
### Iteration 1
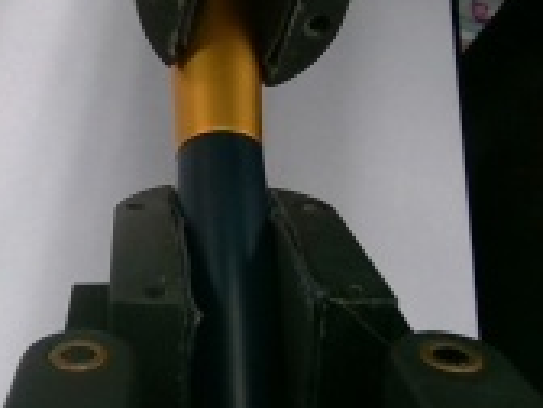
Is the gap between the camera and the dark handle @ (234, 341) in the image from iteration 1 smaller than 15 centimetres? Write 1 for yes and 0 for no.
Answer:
1

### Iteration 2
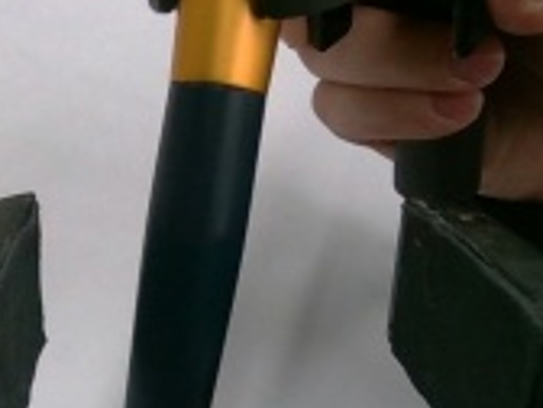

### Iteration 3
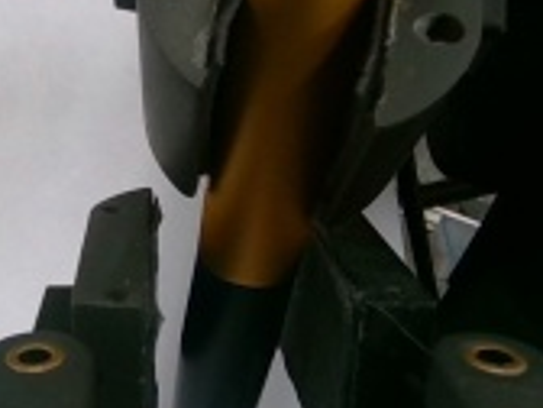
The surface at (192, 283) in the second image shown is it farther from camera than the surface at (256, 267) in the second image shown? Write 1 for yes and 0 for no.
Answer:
0

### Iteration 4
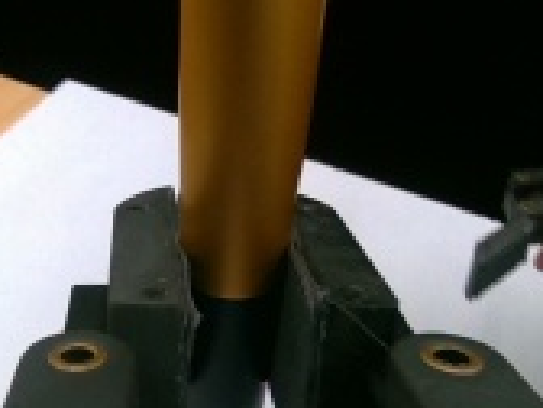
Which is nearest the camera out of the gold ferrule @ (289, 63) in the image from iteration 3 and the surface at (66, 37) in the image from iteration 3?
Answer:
The gold ferrule @ (289, 63) in the image from iteration 3.

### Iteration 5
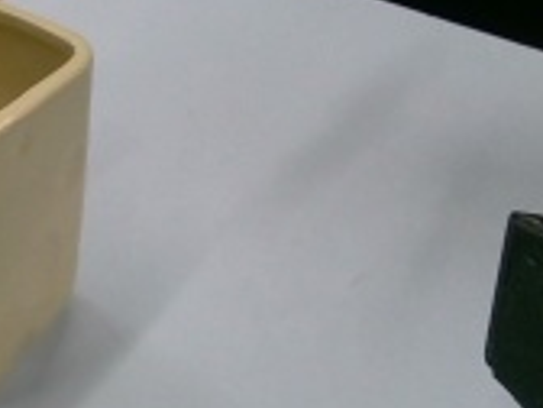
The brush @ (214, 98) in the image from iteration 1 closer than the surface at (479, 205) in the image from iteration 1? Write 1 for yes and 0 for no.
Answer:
1
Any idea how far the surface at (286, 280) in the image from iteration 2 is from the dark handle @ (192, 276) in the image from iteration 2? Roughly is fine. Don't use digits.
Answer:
Twenty-two centimetres.
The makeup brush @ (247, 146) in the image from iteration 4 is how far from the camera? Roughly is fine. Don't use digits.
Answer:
Eight centimetres.
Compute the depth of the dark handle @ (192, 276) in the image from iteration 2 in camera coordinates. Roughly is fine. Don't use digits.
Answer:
Nine centimetres.
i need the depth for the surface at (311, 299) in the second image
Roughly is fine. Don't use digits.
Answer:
Thirty centimetres.
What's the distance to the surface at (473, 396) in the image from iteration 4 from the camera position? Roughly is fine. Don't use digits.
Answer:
Seven centimetres.
